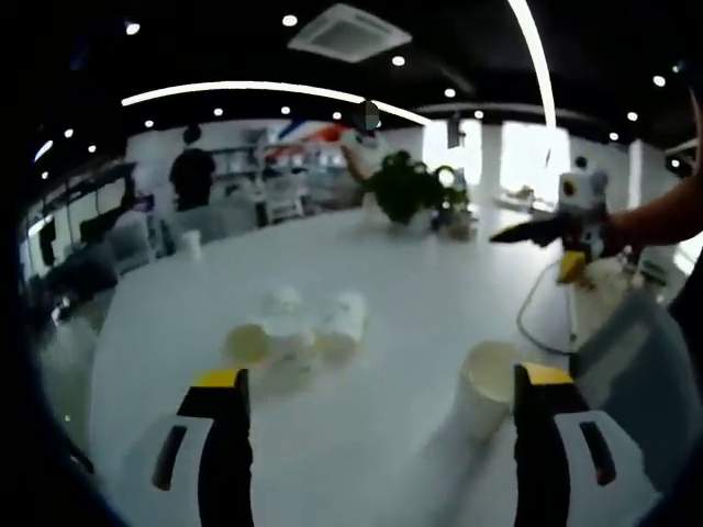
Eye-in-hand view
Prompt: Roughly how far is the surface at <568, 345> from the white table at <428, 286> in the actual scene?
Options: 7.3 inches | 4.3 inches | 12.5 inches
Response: 12.5 inches

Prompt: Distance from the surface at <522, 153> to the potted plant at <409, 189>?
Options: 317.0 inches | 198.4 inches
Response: 198.4 inches

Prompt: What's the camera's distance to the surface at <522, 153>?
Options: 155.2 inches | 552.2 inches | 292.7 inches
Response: 155.2 inches

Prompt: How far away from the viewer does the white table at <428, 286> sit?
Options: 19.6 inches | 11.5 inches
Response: 19.6 inches

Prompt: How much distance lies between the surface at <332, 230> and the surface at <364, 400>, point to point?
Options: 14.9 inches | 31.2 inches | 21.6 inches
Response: 31.2 inches

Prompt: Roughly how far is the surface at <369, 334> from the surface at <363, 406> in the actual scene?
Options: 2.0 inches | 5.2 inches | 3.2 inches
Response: 5.2 inches

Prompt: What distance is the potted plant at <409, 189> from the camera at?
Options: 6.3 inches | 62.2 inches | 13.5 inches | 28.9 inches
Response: 28.9 inches

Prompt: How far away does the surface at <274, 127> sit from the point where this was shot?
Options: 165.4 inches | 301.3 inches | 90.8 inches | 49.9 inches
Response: 165.4 inches

